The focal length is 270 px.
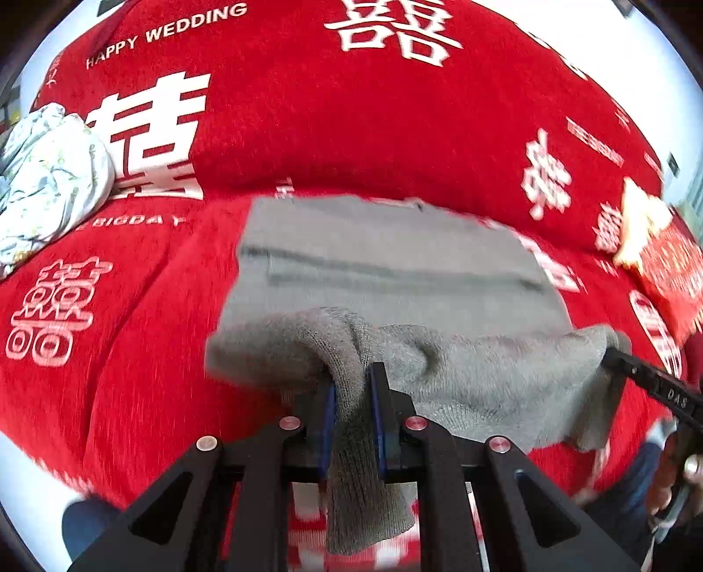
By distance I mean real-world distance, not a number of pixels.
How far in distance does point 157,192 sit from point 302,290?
459mm

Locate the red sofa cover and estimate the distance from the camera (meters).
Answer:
(352,132), 0.388 meters

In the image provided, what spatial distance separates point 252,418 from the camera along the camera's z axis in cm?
17.5

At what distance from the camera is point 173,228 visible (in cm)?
35.1

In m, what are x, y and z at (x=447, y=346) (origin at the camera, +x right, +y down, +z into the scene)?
(0.052, 0.024, 0.143)

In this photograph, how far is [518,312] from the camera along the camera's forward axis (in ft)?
0.917

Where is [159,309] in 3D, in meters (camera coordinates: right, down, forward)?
(-0.198, 0.008, 0.224)

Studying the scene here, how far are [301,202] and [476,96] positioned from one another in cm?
39.7

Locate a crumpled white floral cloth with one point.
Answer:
(48, 176)

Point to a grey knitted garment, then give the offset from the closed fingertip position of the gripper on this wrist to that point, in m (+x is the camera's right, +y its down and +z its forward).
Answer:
[387,264], offset (0.036, -0.075, 0.160)

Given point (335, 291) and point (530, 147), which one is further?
point (530, 147)

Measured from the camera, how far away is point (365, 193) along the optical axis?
0.477 m

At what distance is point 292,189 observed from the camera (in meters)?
0.467

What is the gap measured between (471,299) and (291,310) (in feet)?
0.625

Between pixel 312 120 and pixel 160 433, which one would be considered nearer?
pixel 160 433

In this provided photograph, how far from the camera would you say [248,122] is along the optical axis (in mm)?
366

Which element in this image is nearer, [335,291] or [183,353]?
[183,353]

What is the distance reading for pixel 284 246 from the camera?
0.902 feet

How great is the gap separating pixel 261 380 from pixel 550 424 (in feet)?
0.731

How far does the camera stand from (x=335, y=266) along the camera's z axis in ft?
0.901
